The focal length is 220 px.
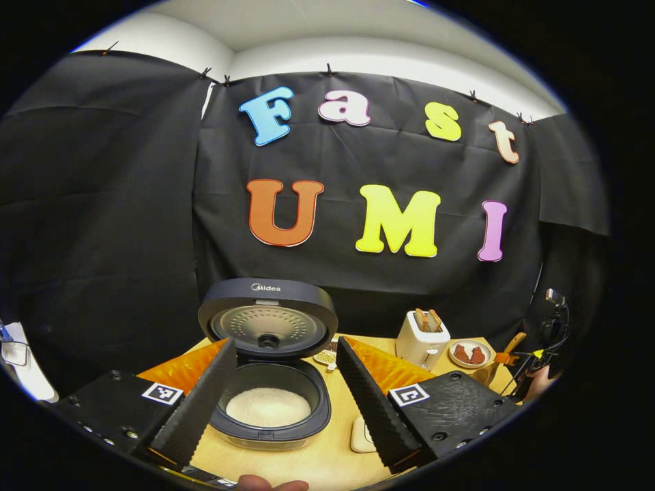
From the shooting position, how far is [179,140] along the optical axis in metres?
0.656

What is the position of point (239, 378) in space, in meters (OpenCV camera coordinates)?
(-0.158, 0.296, 0.324)

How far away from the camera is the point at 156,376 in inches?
2.52

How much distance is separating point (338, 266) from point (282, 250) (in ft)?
0.788

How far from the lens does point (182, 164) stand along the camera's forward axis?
2.318ft

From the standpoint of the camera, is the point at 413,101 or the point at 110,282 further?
the point at 413,101

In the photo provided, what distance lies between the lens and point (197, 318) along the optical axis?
85.4cm

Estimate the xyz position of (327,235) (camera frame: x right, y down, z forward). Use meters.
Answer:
(0.002, -0.044, 0.857)

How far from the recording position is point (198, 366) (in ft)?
0.289

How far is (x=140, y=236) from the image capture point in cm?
57.3

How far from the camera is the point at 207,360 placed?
0.098 m

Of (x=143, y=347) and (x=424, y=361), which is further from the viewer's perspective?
(x=143, y=347)

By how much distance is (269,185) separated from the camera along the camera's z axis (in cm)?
84.7

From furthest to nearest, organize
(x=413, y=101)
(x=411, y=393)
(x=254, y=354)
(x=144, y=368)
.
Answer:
(x=413, y=101)
(x=144, y=368)
(x=254, y=354)
(x=411, y=393)

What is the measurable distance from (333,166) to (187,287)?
87.0 centimetres

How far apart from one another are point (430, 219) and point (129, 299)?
4.033 ft

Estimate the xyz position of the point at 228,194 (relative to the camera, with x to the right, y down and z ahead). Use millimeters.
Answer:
(-413, -250, 835)

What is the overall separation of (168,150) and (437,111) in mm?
1203

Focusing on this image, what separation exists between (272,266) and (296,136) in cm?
64.6

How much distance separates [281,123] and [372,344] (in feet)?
3.511

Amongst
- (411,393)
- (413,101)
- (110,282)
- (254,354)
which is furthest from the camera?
(413,101)

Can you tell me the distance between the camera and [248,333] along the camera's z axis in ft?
1.105

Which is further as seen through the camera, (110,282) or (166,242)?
(166,242)
